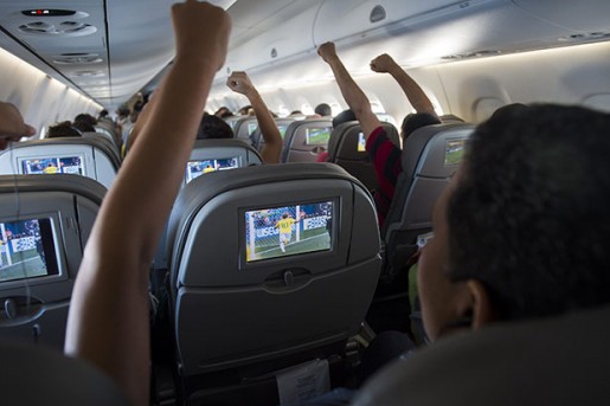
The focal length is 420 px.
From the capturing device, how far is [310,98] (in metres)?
12.6

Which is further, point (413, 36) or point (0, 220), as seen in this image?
point (413, 36)

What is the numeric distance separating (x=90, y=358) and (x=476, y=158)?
617mm

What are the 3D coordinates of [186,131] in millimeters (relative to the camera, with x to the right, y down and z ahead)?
(-216, -130, 759)

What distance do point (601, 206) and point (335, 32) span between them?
5.84 meters

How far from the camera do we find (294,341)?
184cm

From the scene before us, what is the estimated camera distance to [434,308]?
0.65 m

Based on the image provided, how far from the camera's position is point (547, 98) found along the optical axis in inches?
209

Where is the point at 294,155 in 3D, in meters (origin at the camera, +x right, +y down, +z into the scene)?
(-0.16, -0.72, 6.32)

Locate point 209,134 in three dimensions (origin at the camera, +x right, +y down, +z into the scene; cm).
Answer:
(-93, -66, 400)

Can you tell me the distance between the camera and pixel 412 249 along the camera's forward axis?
131 inches

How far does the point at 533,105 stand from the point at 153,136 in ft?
1.97

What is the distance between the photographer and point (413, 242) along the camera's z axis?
3484 millimetres

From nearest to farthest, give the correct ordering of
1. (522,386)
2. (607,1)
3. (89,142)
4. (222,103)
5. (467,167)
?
(522,386) < (467,167) < (607,1) < (89,142) < (222,103)

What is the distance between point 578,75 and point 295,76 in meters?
6.31

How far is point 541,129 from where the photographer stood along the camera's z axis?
1.50 ft

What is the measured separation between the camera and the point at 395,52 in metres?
5.67

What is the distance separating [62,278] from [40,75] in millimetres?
8564

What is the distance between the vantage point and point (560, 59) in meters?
4.81

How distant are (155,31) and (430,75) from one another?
4955 mm

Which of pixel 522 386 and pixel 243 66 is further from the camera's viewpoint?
pixel 243 66

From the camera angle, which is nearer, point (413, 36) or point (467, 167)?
point (467, 167)

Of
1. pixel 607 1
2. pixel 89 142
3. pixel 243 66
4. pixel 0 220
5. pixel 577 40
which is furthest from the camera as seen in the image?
pixel 243 66
